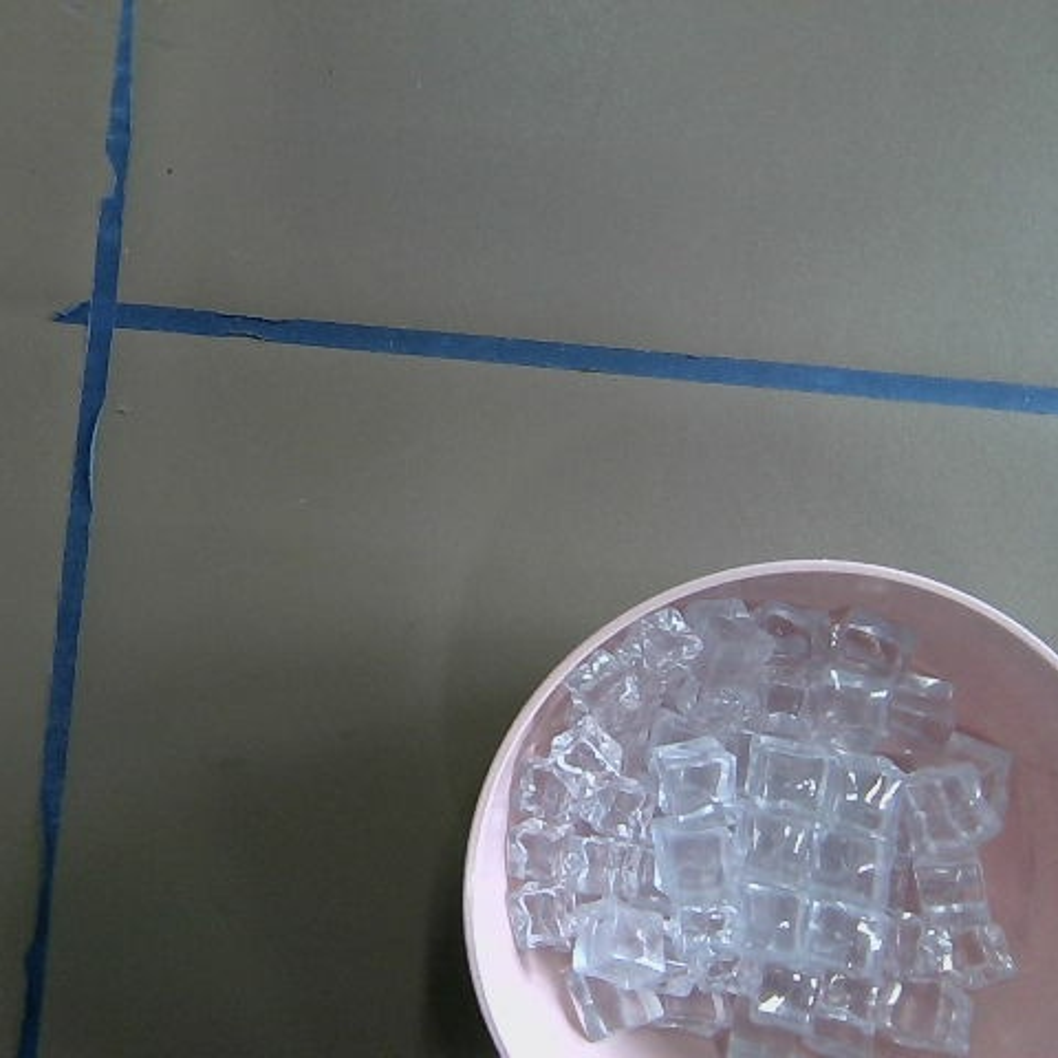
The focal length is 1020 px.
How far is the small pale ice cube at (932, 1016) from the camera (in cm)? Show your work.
Actual size ≈ 2.6 cm
Edges: (889, 1008), (970, 1023)
Size in pixels = √((970 − 889)² + (1023 − 1008)²) = 82 px
Depth = focal length × actual size ÷ size in pixels = 1020 × 2.6 ÷ 82 = 32.3 cm
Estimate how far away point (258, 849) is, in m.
0.403
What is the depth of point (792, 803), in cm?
33.8
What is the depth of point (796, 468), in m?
0.390
